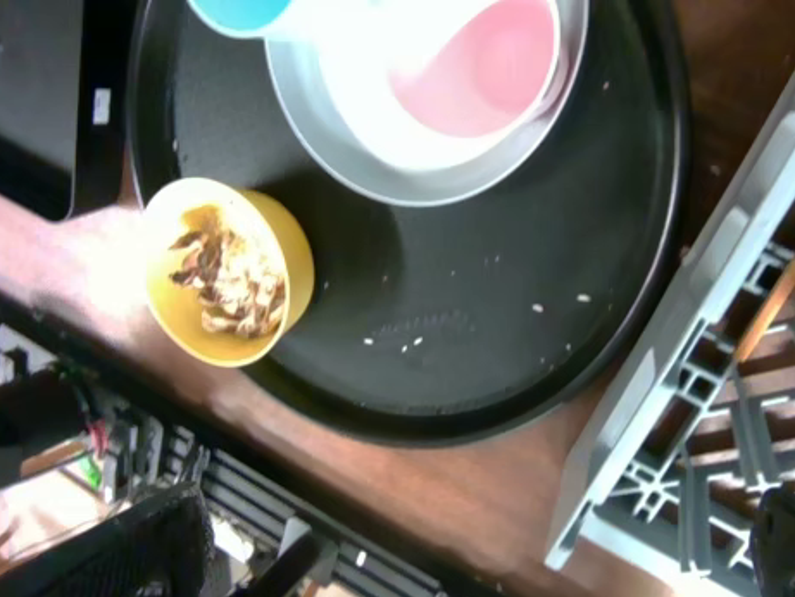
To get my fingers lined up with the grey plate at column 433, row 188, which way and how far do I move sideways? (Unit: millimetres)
Just about 24 millimetres left.
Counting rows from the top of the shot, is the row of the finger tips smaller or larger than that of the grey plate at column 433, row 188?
The row number is larger for the finger tips.
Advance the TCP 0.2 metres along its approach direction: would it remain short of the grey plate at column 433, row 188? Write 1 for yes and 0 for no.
1
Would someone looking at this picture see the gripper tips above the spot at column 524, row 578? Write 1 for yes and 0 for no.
1.
